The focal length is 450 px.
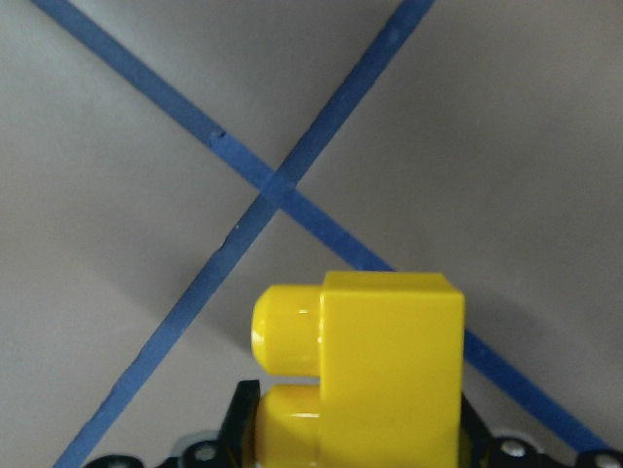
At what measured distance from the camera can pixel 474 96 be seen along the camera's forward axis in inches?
6.89

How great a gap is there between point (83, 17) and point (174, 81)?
0.157 feet

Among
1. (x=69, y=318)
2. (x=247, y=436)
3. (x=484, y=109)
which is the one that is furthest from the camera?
(x=69, y=318)

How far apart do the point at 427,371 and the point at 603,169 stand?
114 mm

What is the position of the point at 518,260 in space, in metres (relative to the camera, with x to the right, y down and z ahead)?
(0.081, 0.010, 0.178)

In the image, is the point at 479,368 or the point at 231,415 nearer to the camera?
the point at 231,415

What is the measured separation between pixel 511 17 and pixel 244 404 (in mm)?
168

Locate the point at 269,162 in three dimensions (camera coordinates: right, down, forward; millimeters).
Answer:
(-18, -30, 185)

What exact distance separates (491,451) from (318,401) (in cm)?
4.6

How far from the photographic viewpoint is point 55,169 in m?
0.19

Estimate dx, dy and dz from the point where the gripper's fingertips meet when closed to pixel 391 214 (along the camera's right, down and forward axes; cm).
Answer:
(1.9, -6.6, 2.1)

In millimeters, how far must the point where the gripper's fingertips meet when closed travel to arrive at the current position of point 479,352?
59

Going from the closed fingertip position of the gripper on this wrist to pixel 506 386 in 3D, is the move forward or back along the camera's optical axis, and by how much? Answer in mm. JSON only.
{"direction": "forward", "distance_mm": 22}

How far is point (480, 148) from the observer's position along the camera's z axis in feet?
0.58

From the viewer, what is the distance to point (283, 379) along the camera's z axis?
0.19 meters

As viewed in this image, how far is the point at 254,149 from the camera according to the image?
7.29 inches

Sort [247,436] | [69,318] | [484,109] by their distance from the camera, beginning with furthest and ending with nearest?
[69,318]
[484,109]
[247,436]

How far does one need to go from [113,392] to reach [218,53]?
0.500 feet

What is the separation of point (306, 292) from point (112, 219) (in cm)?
10.6

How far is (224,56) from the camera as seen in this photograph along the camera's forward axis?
0.603 feet

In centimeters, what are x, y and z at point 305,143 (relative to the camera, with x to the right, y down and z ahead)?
(-0.4, -3.7, 18.3)

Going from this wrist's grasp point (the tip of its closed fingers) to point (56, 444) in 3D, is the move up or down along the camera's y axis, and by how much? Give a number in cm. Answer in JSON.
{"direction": "down", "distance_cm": 3.7}

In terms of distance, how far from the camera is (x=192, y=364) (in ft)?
0.64

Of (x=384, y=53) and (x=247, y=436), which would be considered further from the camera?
(x=384, y=53)

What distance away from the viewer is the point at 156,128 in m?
0.19

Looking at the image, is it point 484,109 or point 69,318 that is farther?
point 69,318

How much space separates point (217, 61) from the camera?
184mm
